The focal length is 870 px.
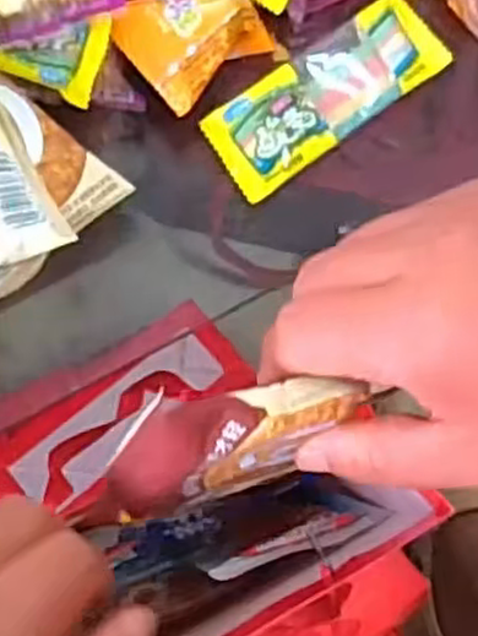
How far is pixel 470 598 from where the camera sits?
0.673 meters

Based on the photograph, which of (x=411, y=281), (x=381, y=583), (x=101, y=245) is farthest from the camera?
(x=101, y=245)

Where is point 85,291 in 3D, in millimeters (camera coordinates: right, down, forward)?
(-146, -23, 833)

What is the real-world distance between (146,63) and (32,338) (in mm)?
513

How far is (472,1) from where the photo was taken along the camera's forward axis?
370 millimetres

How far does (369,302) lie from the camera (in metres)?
0.245

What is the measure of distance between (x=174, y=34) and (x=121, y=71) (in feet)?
0.081

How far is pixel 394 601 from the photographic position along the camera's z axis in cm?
57.9

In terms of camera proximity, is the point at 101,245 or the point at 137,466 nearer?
the point at 137,466

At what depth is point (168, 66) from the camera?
33.9 cm

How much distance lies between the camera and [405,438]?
0.853ft

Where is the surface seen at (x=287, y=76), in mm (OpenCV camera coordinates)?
(19, -94, 356)

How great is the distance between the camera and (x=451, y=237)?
24.1 centimetres

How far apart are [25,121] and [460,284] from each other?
0.570ft

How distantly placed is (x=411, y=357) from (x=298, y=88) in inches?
6.22

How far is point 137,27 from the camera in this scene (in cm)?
33.9

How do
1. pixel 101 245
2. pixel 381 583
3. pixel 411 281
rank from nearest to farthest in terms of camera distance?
pixel 411 281
pixel 381 583
pixel 101 245

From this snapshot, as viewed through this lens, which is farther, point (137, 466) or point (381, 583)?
point (381, 583)

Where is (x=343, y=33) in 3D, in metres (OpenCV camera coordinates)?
(0.042, -0.113, 0.365)

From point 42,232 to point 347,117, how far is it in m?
0.139

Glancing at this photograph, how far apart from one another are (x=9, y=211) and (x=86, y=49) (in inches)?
3.16

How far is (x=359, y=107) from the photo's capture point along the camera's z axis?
362 millimetres
